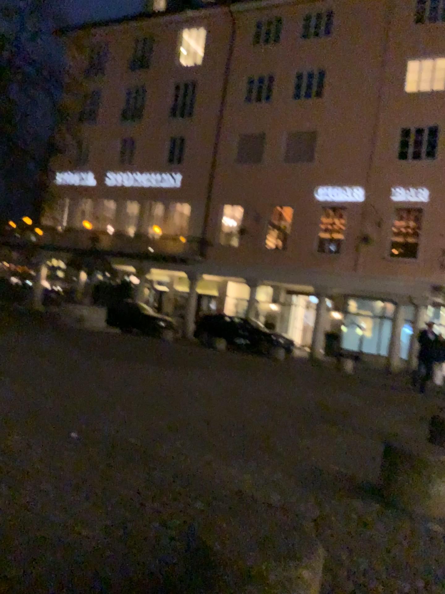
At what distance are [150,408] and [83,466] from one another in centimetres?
180

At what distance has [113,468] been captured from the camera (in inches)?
124

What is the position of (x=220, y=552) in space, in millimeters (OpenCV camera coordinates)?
(-5, 851, 1616)

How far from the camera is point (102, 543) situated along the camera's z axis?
225 cm

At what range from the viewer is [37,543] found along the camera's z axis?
2.18 meters

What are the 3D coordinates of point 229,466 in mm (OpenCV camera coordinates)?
(55, 1250, 3531)

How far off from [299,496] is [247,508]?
139 cm

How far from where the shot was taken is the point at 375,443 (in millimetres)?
4918

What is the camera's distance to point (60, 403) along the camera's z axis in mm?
4508

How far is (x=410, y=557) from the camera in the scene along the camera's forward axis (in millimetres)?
2584

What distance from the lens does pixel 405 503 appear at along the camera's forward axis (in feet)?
10.9

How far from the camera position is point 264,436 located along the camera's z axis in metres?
4.54

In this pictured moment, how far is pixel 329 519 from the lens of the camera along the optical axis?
9.55 ft

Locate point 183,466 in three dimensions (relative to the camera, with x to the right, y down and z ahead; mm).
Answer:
(-264, 1201, 3393)
